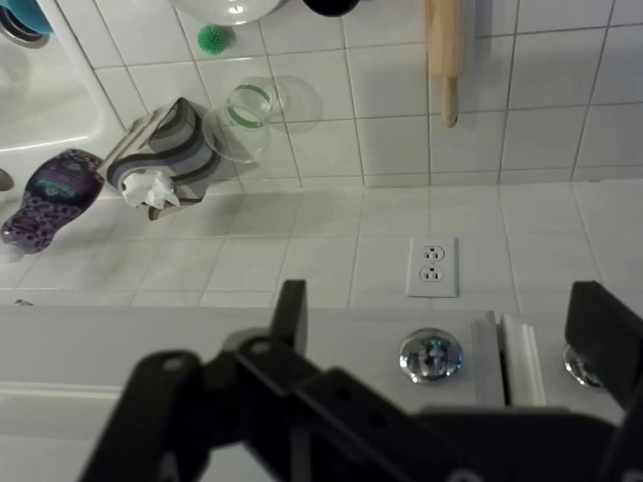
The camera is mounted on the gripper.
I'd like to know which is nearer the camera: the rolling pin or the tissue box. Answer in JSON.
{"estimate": "rolling pin"}
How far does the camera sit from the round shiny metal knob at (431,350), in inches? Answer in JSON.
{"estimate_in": 9.8}
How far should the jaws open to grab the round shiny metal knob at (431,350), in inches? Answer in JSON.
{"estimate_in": 1.2}
